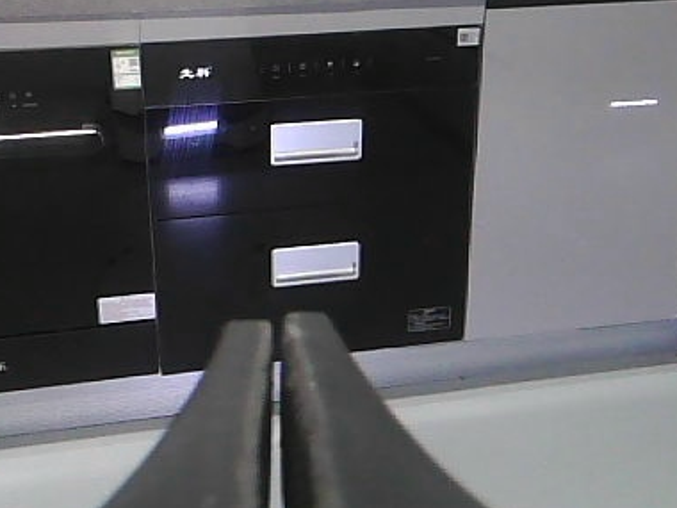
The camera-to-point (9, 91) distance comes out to 1.3 m.
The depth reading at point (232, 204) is 1.5 m.
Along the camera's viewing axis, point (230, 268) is 1.6 m out.
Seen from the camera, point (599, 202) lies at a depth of 1.7 m.
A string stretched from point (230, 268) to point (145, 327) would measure 0.2 m.
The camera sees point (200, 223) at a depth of 1.5 m.
